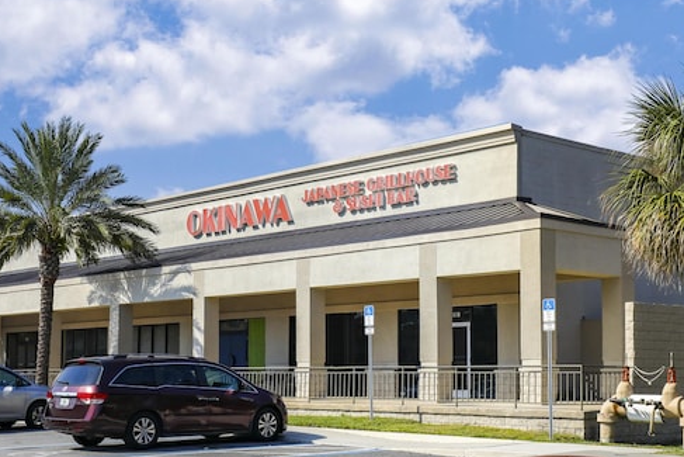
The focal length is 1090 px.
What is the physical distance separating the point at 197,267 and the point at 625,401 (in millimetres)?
15510

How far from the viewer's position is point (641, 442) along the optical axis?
71.9 feet

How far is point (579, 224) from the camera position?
25049 millimetres

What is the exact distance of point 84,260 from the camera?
116 feet

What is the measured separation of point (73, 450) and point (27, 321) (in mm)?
29188

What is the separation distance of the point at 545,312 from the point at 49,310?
64.7ft

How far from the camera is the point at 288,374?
30.1 metres

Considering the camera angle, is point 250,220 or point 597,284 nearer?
point 597,284

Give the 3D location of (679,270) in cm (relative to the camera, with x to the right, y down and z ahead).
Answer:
(557, 70, 1814)

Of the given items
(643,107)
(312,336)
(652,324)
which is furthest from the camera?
(312,336)

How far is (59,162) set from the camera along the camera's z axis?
112ft

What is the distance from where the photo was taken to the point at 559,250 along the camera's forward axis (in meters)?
24.6

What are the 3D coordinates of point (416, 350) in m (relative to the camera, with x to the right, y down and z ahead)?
(2.09, 3.44, 30.85)

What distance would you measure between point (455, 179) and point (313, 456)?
13.0m

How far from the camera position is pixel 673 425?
24.1m

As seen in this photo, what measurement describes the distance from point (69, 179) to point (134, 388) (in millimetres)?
16514

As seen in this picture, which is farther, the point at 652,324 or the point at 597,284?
the point at 597,284

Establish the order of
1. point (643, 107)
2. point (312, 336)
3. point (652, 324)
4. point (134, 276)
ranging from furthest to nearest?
point (134, 276)
point (312, 336)
point (652, 324)
point (643, 107)

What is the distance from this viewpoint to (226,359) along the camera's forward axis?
37.3m

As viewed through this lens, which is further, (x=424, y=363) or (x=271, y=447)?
(x=424, y=363)

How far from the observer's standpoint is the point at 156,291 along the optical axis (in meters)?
34.2

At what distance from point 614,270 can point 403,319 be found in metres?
7.36

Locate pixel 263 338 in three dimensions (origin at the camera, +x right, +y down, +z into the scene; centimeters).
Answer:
(-258, 358, 3578)
